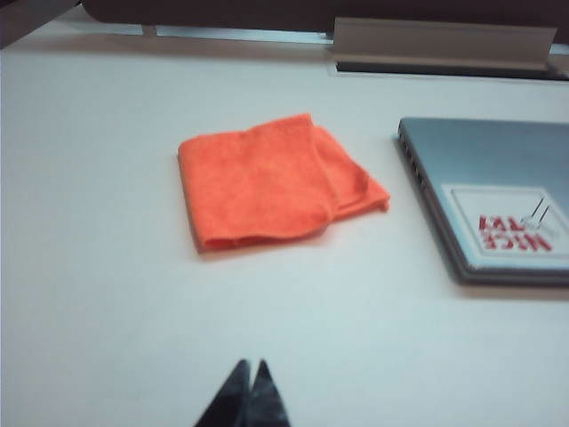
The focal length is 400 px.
> Which thirds line could the laptop reach without crossing the centre of the frame: left or right?
A. left B. right
B
> Of right or left, which half of the picture contains the laptop?
A. left B. right
B
